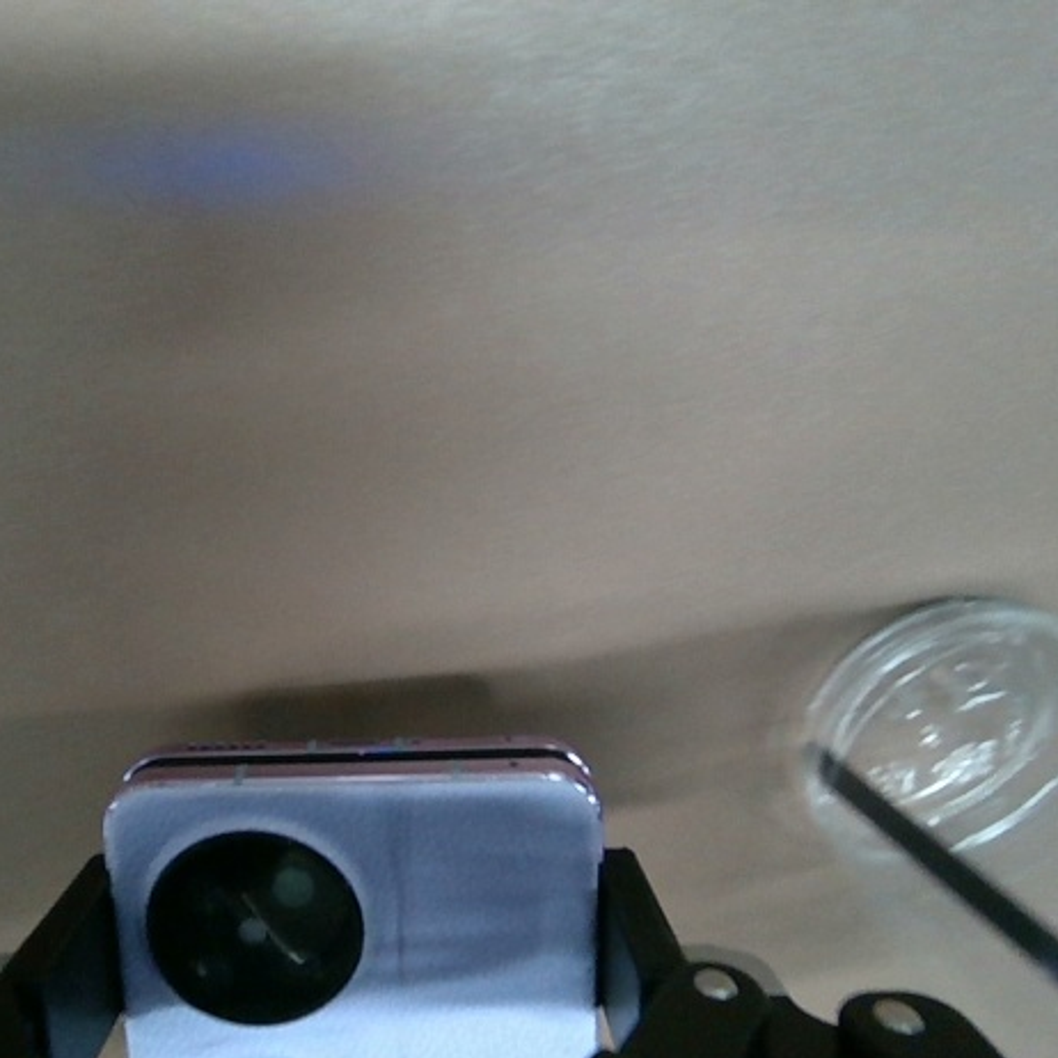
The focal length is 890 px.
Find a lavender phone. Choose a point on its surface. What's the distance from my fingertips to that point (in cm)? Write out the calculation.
Where the fingertips would meet: at (364, 875), depth ≈ 16.4 cm
Lavender phone: at (353, 905), depth ≈ 13.1 cm
Forward = object depth - fingertip depth = 13.1 - 16.4 = -3.3 cm
Right of the fingertips ≈ 0.1 cm
Down from the fingertips ≈ -0.8 cm
Total distance = √(forward² + right² + down²) = √((-3.3)² + 0.1² + (-0.8)²) = 3.4 cm
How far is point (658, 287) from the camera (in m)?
0.131
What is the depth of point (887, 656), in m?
0.168
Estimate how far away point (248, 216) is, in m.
0.120
